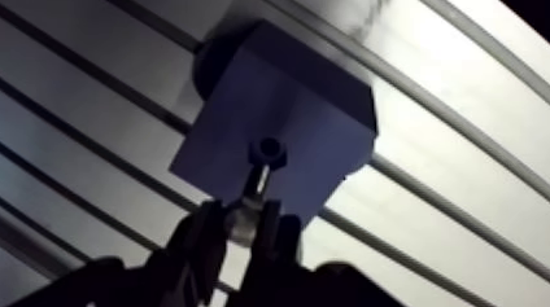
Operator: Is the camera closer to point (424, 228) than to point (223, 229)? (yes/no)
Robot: No
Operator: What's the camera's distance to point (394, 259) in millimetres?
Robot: 338 mm
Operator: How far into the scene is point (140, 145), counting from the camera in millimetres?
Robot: 323 mm
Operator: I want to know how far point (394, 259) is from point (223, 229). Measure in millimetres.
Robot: 201 mm
